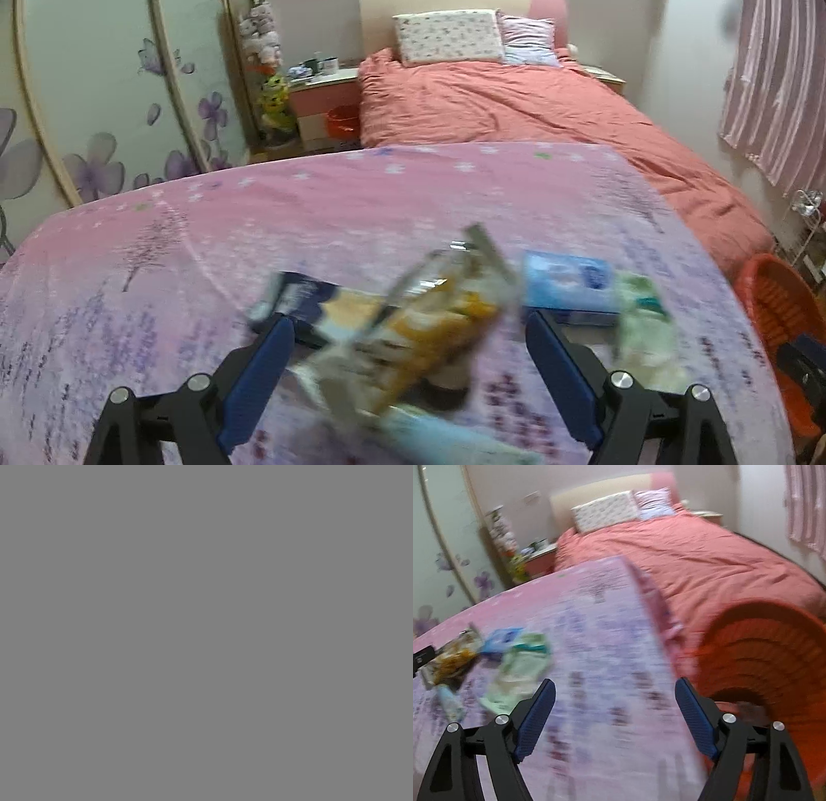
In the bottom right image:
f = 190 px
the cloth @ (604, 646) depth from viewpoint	22.5 cm
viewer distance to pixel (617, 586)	32.2 cm
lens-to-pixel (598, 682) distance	19.1 cm
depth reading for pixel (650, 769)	12.1 cm
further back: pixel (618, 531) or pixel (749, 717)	Pixel (618, 531)
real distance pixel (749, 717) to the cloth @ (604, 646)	34.6 cm
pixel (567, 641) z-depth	24.6 cm
